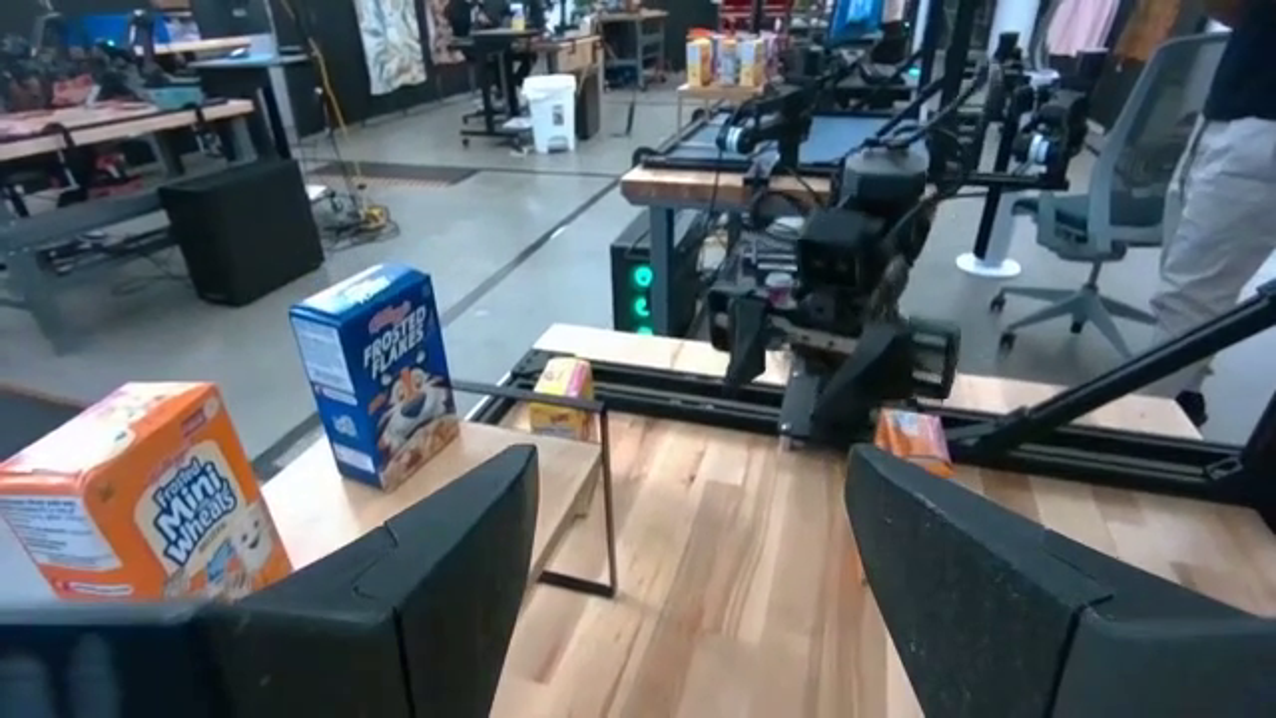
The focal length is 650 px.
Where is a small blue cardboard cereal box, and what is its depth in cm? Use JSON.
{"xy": [365, 326], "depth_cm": 35.8}
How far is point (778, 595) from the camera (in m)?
0.510
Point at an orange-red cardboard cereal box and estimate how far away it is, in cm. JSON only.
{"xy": [134, 511], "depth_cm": 24.9}
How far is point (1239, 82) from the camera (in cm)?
152.5
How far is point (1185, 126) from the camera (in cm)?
213.3
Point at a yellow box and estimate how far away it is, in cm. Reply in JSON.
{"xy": [561, 377], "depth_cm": 56.1}
